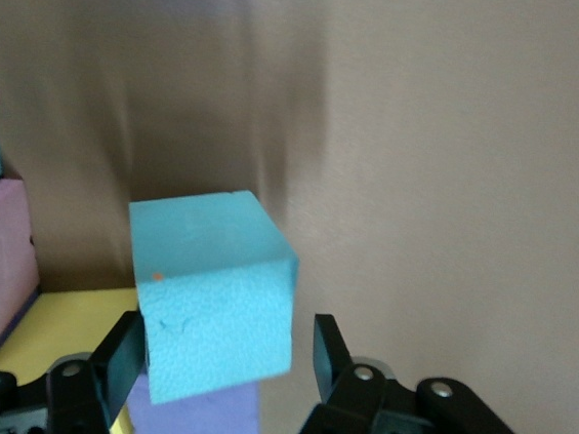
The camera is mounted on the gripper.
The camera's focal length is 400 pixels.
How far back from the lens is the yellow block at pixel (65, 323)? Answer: ~19.7 cm
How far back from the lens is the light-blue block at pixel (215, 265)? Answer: ~13.8 cm
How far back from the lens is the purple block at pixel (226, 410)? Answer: ~17.3 cm
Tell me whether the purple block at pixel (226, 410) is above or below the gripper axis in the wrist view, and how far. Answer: down by 3.4 cm
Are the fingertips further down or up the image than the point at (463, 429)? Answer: up
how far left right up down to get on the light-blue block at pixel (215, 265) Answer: left by 0.3 cm, up by 3.9 cm
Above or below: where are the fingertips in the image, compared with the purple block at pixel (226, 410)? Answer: above
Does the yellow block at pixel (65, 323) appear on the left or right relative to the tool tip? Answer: left
